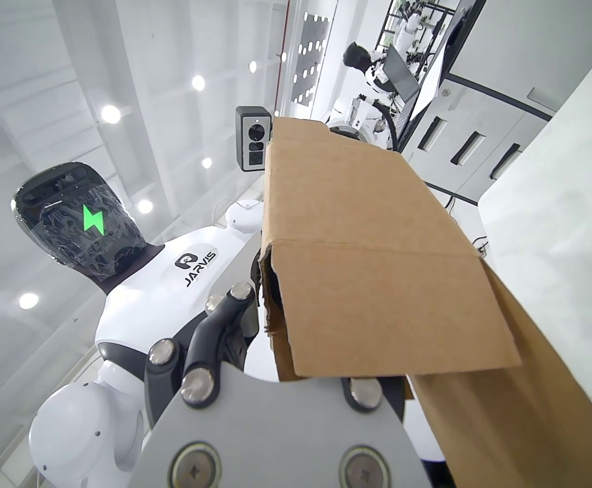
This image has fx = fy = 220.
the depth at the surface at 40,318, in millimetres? I'd say 2827 mm.
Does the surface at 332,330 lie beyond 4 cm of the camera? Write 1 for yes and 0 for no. 1
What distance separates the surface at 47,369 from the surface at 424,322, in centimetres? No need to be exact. I get 499 cm.
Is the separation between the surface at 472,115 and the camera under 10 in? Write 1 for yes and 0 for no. 0
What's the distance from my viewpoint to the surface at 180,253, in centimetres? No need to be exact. That's 38 cm.
